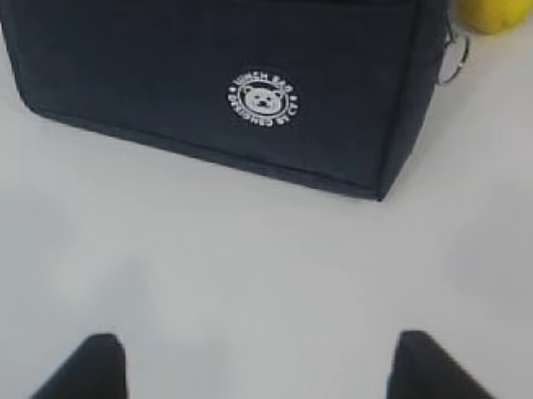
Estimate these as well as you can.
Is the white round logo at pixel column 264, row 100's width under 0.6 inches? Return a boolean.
False
